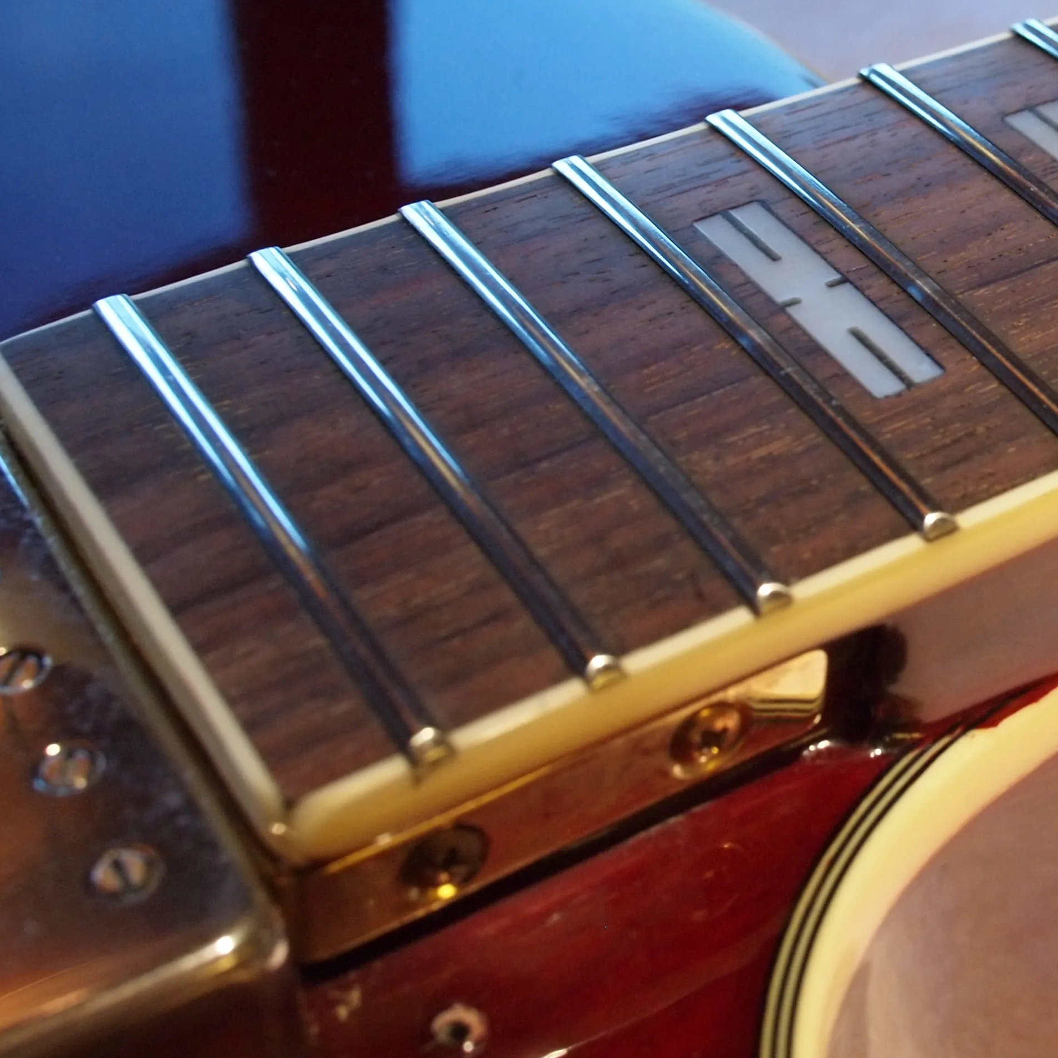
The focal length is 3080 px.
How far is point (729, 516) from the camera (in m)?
0.190
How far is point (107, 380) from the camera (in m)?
0.197
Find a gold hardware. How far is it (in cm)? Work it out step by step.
Position in the image: (555, 807)
Edges: (291, 928), (823, 682)
Span in the image = sqrt((823 - 291)^2 + (928 - 682)^2) = 586 px
True span ≈ 3.5 cm
Depth = focal length * true span / span in the image = 3080 * 3.5 / 586 = 18.4 cm
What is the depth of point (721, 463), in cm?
19.4
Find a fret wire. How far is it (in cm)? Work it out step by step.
Position in the image: (280, 537)
Edges: (110, 296), (436, 760)
Span in the image = sqrt((436 - 110)^2 + (760 - 296)^2) = 567 px
True span ≈ 3.4 cm
Depth = focal length * true span / span in the image = 3080 * 3.4 / 567 = 18.5 cm
